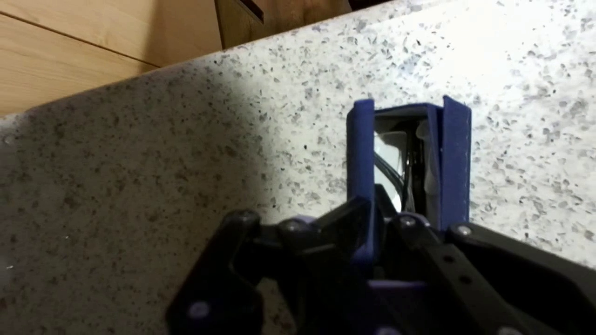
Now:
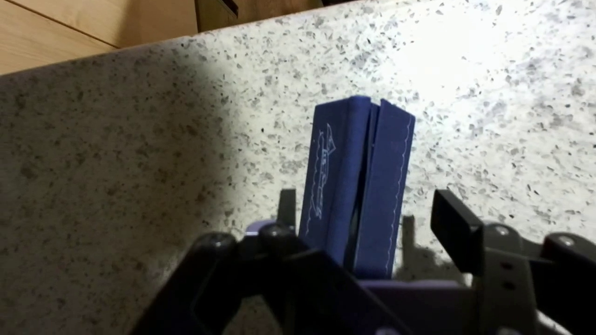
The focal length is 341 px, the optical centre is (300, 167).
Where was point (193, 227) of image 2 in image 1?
hidden
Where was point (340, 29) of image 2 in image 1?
[384, 32]
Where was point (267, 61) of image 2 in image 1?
[305, 72]
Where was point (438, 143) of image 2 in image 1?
[507, 152]
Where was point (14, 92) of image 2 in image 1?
[53, 122]
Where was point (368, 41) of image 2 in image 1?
[417, 42]
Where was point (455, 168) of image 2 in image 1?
[529, 179]
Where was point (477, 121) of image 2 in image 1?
[553, 124]
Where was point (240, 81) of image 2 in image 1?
[278, 96]
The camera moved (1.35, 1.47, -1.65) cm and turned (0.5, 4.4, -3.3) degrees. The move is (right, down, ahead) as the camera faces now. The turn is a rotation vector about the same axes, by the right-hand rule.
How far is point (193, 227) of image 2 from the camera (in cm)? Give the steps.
Match in image 1: hidden, so can't triangulate
Depth ≈ 25.1 cm
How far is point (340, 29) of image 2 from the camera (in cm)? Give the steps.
Match in image 1: (384, 32)
Lens distortion: small
Without the rotation = (384, 32) rotated by (-0.5, -4.4, 3.3) degrees = (364, 42)
Shift in x = 364 - 340 = 24 px
Pixels from centre = 364 - 300 = 64 px
Depth = (focal length × move right - pixels from centre × move ahead) / shift = (341 × 1.35 - 64 × (-1.65)) / 24 = (460.35 - (-105.6)) / 24 = 565.95 / 24 = 23.6 cm
